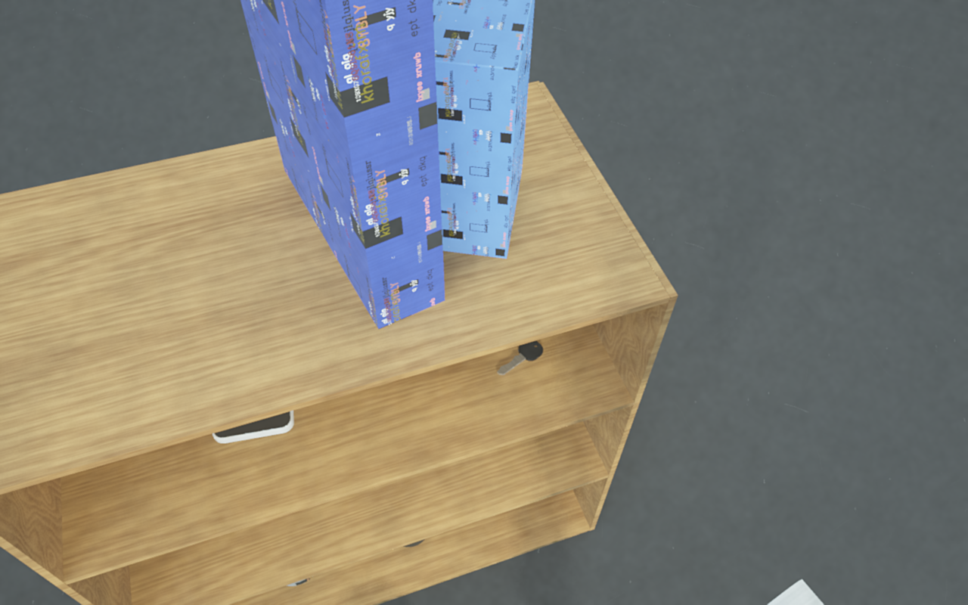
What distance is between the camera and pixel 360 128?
0.409 m

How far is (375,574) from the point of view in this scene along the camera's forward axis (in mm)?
914

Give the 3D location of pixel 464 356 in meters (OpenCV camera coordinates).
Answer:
(-0.014, 0.038, 0.540)

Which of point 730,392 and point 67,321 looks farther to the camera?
point 730,392

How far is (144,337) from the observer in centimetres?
54.5

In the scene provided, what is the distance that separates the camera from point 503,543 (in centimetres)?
93.9

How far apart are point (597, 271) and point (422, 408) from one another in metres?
0.214

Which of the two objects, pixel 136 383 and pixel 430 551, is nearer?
pixel 136 383

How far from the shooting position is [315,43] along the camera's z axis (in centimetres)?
39.0

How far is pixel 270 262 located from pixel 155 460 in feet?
0.708

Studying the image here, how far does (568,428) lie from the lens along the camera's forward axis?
85.9 centimetres

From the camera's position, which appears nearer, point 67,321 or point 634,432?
point 67,321

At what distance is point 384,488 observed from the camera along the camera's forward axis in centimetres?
81.3

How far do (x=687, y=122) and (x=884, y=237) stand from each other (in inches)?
15.70

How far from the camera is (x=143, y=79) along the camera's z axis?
1.479 meters

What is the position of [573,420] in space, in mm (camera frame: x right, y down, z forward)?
(80, 106, 688)

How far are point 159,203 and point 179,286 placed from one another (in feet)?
0.306
